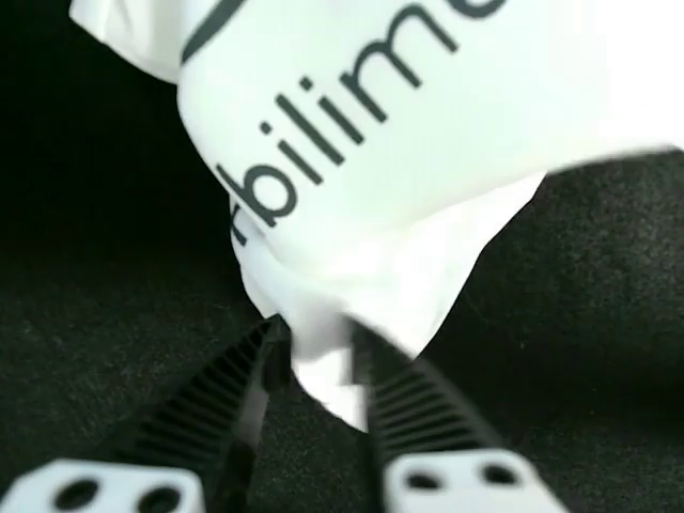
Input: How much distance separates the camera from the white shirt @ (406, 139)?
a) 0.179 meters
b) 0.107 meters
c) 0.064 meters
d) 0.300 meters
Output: b)
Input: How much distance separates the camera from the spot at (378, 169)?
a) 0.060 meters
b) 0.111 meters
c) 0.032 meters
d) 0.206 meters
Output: b)
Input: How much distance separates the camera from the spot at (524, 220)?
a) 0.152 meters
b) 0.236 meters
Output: a)
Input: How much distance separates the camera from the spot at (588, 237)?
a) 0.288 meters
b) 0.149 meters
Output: b)
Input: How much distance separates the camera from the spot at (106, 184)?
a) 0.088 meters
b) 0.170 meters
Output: b)
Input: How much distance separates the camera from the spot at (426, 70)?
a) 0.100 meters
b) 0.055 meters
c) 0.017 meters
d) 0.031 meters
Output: a)
